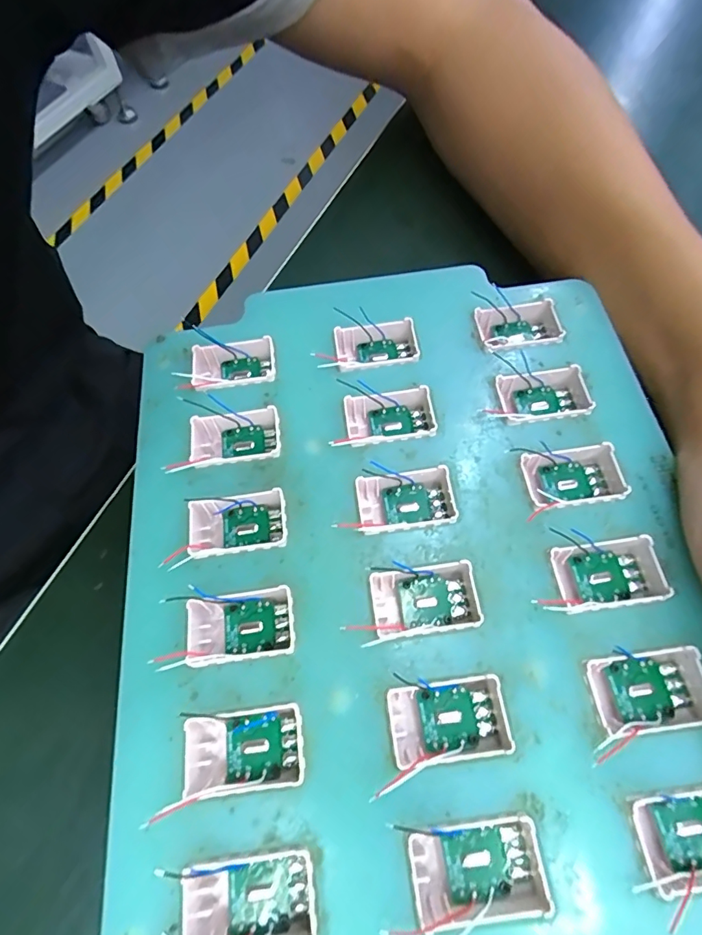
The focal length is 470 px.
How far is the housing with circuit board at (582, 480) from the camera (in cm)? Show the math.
Edge pixels: (526, 486), (618, 464)
True size ≈ 3.2 cm
Apparent size = √((618 - 526)² + (486 - 464)²) = 95 px
Distance from the camera = focal length · true size / apparent size = 470 · 3.2 / 95 = 15.8 cm
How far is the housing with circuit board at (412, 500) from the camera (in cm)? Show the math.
Edge pixels: (357, 507), (453, 494)
True size ≈ 3.2 cm
Apparent size = √((453 - 357)² + (507 - 494)²) = 97 px
Distance from the camera = focal length · true size / apparent size = 470 · 3.2 / 97 = 15.5 cm
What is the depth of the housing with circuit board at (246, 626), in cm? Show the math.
Edge pixels: (186, 633), (293, 619)
True size ≈ 3.3 cm
Apparent size = √((293 - 186)² + (633 - 619)²) = 108 px
Distance from the camera = focal length · true size / apparent size = 470 · 3.3 / 108 = 14.4 cm
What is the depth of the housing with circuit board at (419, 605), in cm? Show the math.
Edge pixels: (371, 607), (476, 593)
True size ≈ 3.2 cm
Apparent size = √((476 - 371)² + (607 - 593)²) = 106 px
Distance from the camera = focal length · true size / apparent size = 470 · 3.2 / 106 = 14.2 cm
